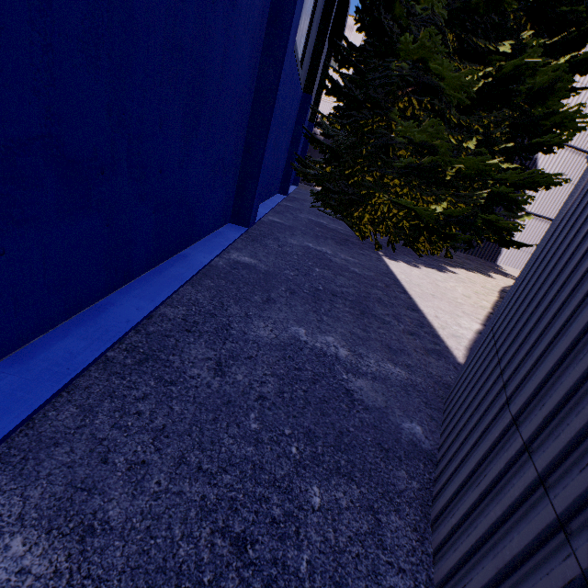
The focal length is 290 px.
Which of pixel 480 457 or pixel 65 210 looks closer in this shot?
pixel 480 457

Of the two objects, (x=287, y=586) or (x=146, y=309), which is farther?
(x=146, y=309)

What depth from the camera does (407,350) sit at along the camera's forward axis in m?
4.06

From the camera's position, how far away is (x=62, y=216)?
89.8 inches

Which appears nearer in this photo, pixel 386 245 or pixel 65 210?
pixel 65 210

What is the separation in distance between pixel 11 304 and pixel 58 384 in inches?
25.6

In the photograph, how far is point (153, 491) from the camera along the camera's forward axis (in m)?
1.68

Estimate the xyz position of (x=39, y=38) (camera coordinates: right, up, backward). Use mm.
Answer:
(-1515, 1526, -1753)

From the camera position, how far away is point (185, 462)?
1.87 m

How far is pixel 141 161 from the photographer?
3.10 m

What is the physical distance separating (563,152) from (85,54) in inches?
737

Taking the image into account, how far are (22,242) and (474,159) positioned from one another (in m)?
9.67

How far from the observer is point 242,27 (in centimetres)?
475

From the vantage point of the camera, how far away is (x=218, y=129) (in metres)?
4.97

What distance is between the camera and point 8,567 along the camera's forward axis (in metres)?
1.27

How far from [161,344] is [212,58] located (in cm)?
393

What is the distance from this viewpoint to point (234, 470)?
6.27 feet

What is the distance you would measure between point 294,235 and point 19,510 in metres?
7.70

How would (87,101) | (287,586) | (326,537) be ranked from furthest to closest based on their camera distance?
(87,101)
(326,537)
(287,586)

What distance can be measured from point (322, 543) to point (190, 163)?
455cm

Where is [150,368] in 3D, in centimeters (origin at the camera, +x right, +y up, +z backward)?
(-122, -63, -249)

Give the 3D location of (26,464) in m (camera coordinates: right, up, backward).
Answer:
(-1.48, -0.94, -1.63)

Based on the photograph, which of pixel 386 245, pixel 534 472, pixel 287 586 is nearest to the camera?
pixel 534 472
